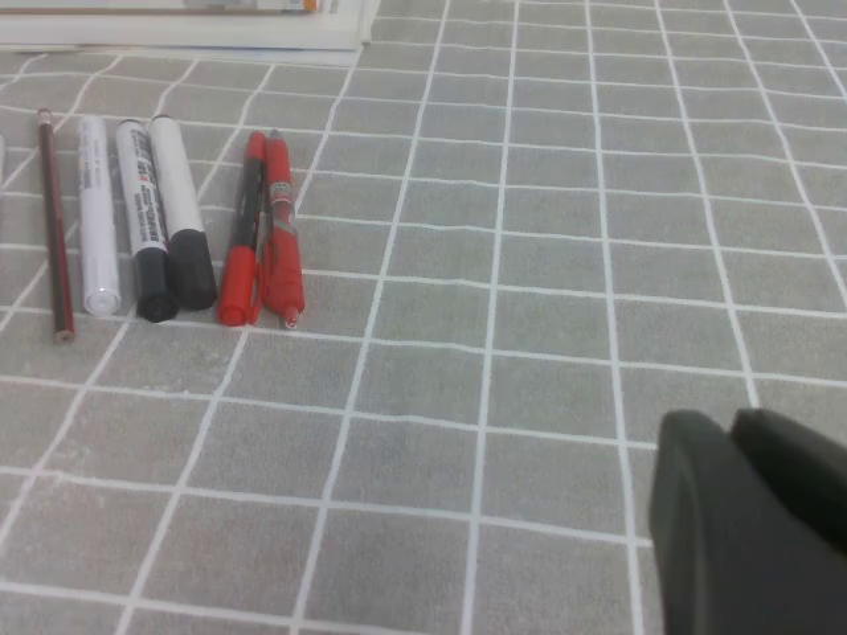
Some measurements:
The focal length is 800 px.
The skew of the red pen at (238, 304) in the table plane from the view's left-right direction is 86 deg.
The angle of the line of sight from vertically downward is 48 deg.
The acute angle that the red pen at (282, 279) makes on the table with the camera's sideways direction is 80 deg.
